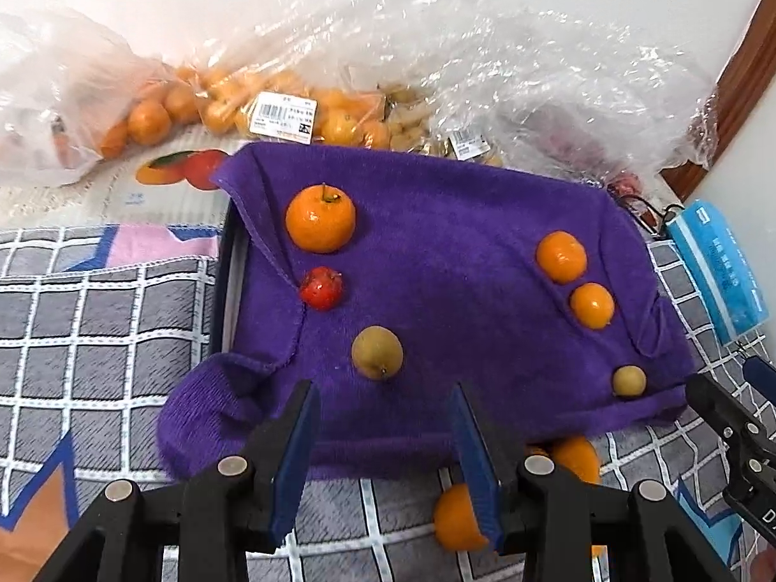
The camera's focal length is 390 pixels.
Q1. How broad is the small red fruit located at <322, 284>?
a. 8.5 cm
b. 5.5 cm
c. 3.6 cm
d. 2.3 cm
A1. d.

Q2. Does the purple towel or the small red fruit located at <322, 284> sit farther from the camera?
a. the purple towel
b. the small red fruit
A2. a.

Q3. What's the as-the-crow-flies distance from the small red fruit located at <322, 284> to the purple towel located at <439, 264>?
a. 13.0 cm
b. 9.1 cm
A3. b.

